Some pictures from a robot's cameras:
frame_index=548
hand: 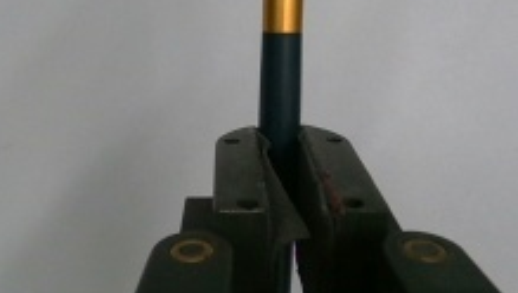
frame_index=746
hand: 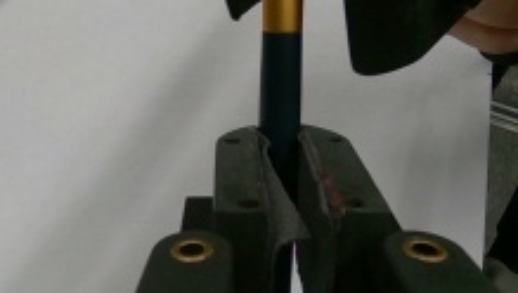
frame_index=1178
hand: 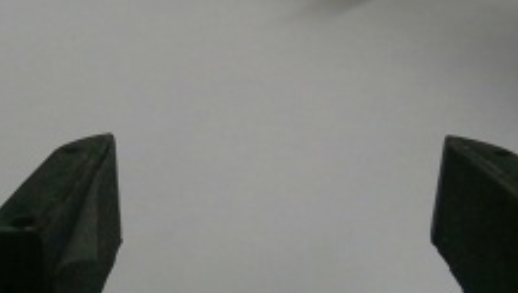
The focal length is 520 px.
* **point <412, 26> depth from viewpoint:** 37.4 cm.
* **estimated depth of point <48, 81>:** 26.7 cm.
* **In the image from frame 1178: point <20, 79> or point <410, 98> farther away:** Point <410, 98>.
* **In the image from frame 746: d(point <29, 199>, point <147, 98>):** 7.6 cm.
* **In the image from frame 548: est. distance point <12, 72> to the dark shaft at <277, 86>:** 11.0 cm.
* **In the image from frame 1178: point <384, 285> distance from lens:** 20.9 cm.
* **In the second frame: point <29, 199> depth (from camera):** 20.6 cm.
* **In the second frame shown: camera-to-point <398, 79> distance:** 29.3 cm.
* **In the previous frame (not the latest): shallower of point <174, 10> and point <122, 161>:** Point <122, 161>.
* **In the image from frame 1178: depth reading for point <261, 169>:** 24.6 cm.
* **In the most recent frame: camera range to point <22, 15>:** 30.9 cm.
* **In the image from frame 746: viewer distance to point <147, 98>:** 25.3 cm.
